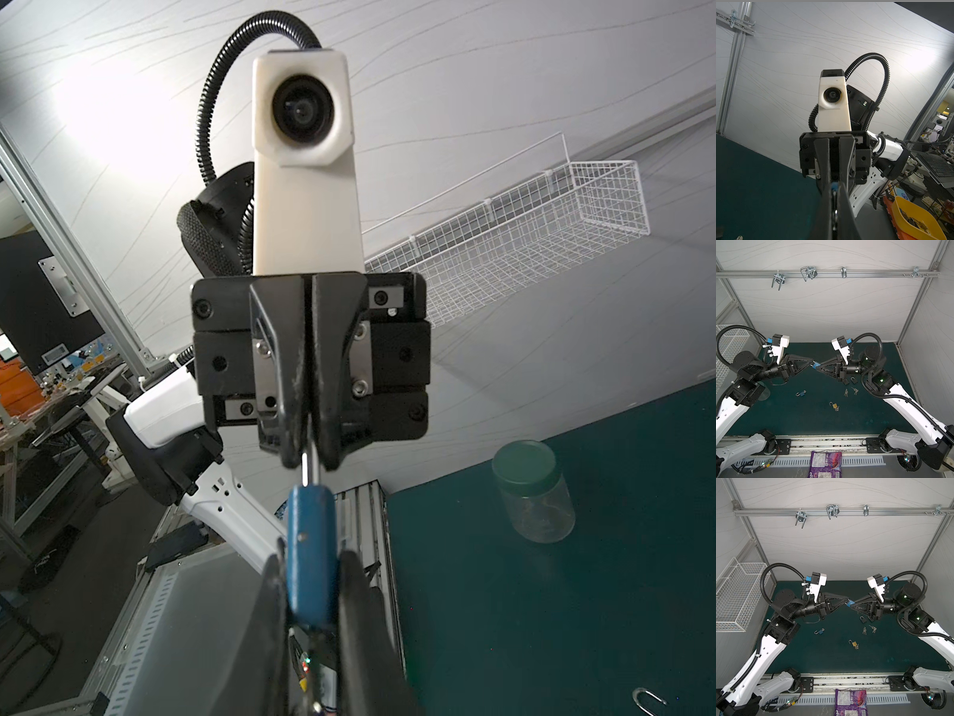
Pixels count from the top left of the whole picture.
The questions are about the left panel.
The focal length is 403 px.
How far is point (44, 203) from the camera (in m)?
0.661
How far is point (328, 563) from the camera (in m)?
0.082
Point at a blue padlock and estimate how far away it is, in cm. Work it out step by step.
Location: (313, 544)
Edge pixels: (287, 530), (336, 530)
Size in pixels = 336 - 287 = 49 px
Real size ≈ 1.1 cm
Depth = focal length × real size / size in pixels = 403 × 1.1 / 49 = 9.0 cm
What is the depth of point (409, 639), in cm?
53.5
